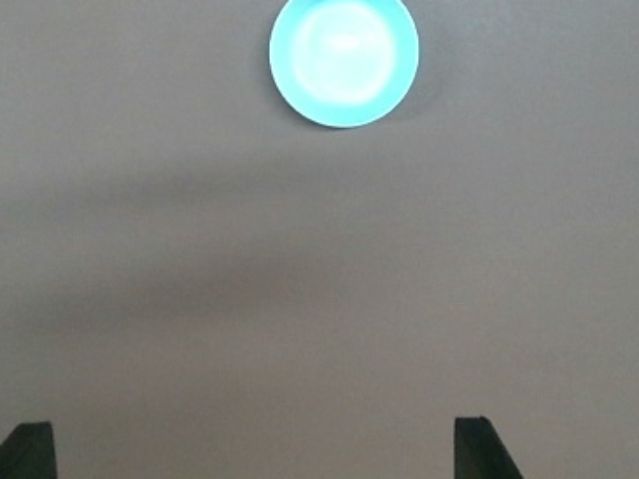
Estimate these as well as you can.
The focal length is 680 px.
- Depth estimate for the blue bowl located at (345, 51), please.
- 22.6in
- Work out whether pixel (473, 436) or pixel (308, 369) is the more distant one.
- Pixel (308, 369)
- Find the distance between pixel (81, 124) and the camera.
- 23.5in
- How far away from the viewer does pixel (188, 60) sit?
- 22.9in
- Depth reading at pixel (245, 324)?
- 25.3in
